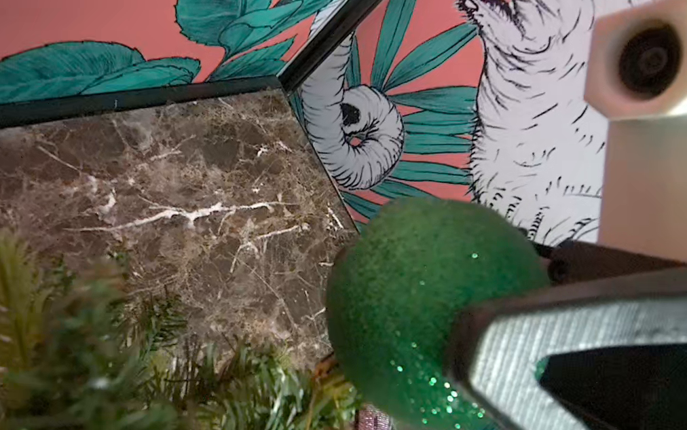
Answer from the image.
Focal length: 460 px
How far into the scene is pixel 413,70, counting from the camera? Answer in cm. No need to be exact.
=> 72
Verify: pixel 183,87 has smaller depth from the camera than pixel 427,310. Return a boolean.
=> False
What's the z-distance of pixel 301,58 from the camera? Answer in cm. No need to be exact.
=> 78
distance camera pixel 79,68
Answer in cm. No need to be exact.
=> 49
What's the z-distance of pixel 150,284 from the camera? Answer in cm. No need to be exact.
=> 47
